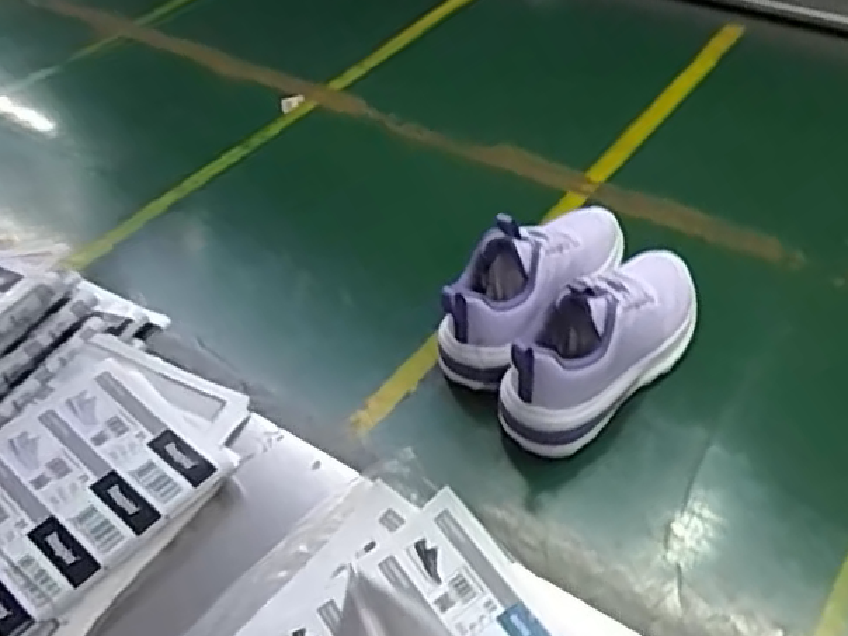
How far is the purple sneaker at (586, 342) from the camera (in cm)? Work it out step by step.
Opposite edges: (504, 433), (688, 268)
Actual size parallel to the image plane ≈ 18.4 cm
Size in the image = √((688 - 504)² + (433 - 268)²) = 247 px
Focal length ≈ 850 px
Distance from the camera = focal length × actual size / size in the image = 850 × 18.4 / 247 = 63.3 cm
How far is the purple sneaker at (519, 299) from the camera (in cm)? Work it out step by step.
Opposite edges: (606, 208), (444, 375)
Actual size parallel to the image plane ≈ 18.6 cm
Size in the image = √((606 - 444)² + (375 - 208)²) = 233 px
Distance from the camera = focal length × actual size / size in the image = 850 × 18.6 / 233 = 67.9 cm
